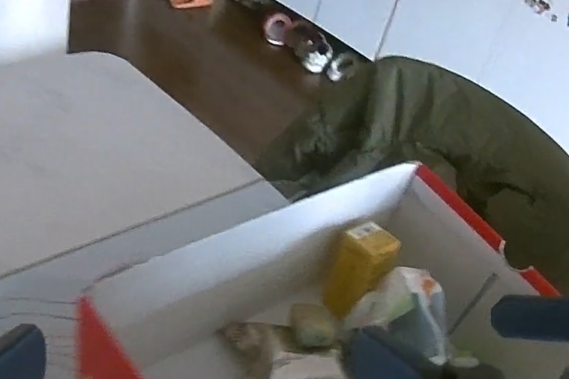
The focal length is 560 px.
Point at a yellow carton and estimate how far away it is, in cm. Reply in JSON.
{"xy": [366, 252], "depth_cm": 37.6}
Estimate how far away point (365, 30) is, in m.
2.075
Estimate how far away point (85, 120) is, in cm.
54.9
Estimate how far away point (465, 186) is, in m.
0.724
